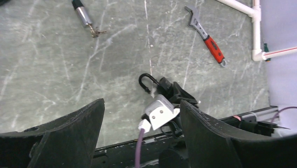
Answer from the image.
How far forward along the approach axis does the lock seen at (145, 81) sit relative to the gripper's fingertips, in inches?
7.6 in.
